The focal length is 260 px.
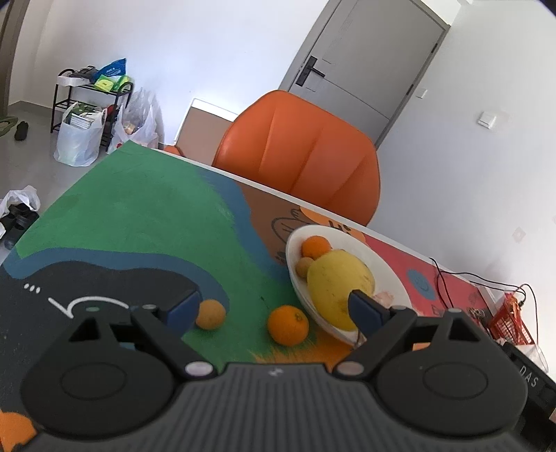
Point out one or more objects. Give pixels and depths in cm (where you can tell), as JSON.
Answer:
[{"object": "black box", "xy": [528, 372]}, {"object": "smaller yellowish fruit", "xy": [210, 314], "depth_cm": 20.5}, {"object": "white plate", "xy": [389, 274], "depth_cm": 36.6}, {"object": "red basket", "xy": [511, 323]}, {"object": "orange chair", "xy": [302, 156], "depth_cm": 71.6}, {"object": "large yellow fruit", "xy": [338, 282], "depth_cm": 22.0}]

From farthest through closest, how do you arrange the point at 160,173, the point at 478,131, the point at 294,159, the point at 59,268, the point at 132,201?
the point at 478,131 > the point at 294,159 > the point at 160,173 > the point at 132,201 > the point at 59,268

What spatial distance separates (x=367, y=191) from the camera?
2.305 ft

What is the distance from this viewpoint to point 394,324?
8.1cm

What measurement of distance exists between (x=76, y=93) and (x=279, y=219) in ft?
6.529

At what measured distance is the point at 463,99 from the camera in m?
1.053

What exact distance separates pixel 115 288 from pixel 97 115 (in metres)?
1.573

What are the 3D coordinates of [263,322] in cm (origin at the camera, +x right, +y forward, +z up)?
(-1.1, 24.8, -9.1)

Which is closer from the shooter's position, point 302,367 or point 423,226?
point 302,367

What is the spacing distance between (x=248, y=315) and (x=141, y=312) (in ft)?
0.569

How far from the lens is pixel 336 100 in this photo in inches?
64.17

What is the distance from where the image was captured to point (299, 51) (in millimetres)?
1408

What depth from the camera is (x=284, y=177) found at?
726 mm

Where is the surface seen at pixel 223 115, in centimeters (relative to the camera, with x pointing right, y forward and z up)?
(-34.2, 160.0, 78.0)

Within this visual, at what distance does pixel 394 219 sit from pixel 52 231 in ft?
5.157

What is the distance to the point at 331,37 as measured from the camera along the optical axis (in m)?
1.339

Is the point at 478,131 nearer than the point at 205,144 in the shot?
Yes

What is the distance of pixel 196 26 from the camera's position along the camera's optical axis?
4.094ft
